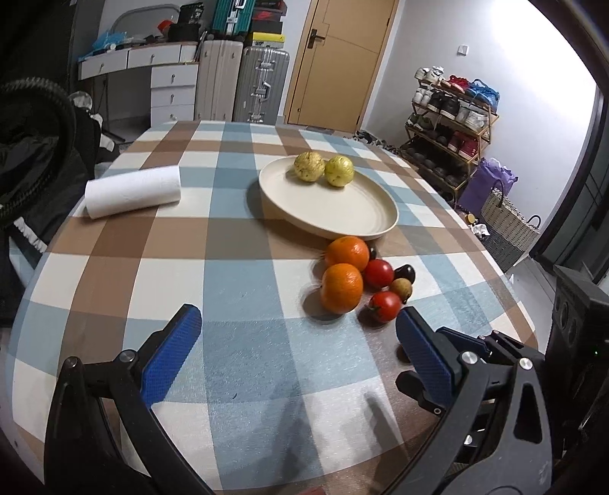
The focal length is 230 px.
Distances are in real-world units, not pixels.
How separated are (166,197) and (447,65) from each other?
2331 mm

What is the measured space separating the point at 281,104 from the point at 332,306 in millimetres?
2390

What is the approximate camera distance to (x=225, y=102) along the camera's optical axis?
1479mm

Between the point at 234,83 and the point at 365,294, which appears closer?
the point at 365,294

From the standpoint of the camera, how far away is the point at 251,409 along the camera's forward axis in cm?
12.2

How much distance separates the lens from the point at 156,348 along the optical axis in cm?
7.0

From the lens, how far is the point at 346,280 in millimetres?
176

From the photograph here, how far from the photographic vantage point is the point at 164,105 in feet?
4.311

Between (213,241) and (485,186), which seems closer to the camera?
(213,241)

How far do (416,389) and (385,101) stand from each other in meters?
2.761

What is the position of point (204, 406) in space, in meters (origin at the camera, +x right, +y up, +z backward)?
(-0.061, -0.110, -0.116)

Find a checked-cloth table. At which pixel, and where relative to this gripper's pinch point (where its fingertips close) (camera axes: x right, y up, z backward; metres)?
(243,274), offset (-0.049, 0.002, -0.077)

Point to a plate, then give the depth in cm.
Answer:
[335, 221], 29.8 cm

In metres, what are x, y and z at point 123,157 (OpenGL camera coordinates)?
(-0.315, 0.148, -0.319)

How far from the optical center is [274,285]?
20.7 centimetres

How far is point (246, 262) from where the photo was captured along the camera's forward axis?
218 millimetres

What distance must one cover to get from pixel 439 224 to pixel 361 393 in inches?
13.64

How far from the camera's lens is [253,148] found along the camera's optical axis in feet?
1.409

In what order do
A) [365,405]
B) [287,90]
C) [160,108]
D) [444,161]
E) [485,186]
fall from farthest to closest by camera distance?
[287,90] → [444,161] → [160,108] → [485,186] → [365,405]
